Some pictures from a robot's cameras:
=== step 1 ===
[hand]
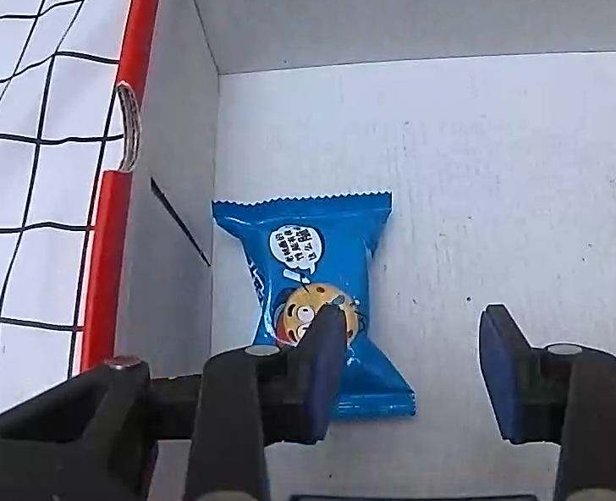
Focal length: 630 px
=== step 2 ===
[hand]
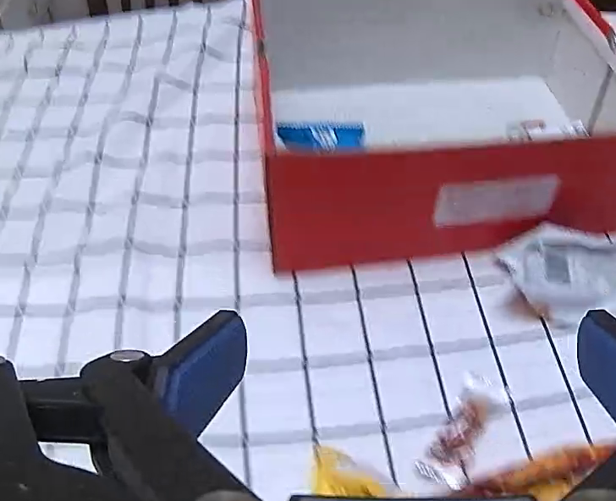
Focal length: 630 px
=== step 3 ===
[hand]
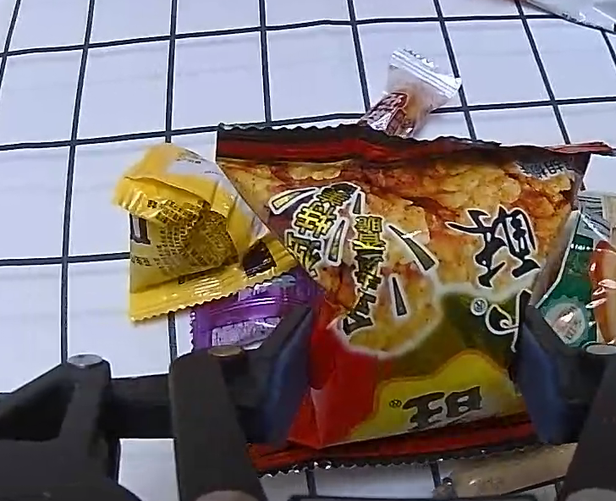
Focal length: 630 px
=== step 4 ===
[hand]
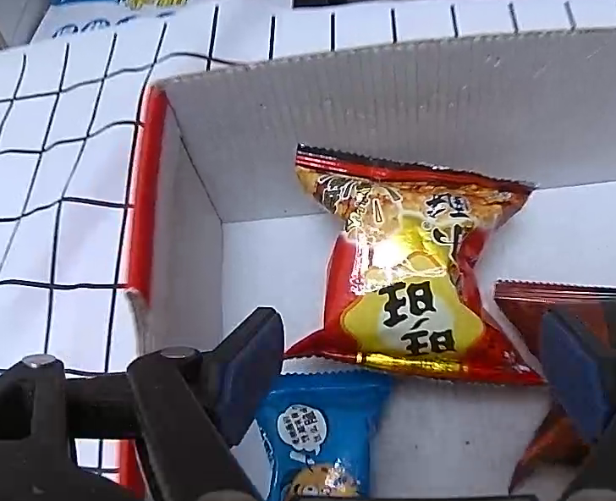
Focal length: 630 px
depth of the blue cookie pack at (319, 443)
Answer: about 233 mm
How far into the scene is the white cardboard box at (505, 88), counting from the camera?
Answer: about 239 mm
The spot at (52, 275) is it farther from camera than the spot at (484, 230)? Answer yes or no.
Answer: yes
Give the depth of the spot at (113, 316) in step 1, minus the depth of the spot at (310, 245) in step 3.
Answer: 24 mm
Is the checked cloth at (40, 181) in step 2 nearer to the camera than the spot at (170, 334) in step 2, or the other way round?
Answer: the spot at (170, 334) in step 2
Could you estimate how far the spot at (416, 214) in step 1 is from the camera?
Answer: about 262 mm
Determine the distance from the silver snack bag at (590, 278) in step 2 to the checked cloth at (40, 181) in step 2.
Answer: about 410 mm
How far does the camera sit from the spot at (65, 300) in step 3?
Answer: about 206 mm
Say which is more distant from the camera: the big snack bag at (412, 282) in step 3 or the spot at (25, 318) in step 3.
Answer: the spot at (25, 318) in step 3
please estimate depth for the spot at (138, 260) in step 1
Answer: about 175 mm
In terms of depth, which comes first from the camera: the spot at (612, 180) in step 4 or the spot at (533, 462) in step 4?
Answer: the spot at (533, 462) in step 4
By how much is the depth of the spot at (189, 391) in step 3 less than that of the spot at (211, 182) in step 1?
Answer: 183 mm
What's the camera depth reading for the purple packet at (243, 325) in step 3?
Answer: about 196 mm
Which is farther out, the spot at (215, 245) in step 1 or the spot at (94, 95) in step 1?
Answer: the spot at (94, 95) in step 1
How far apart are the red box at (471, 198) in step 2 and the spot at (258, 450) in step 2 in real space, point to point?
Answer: about 193 mm
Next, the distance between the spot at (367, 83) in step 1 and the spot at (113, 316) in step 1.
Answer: about 181 mm
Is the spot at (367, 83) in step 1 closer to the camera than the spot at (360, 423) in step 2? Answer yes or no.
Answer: yes
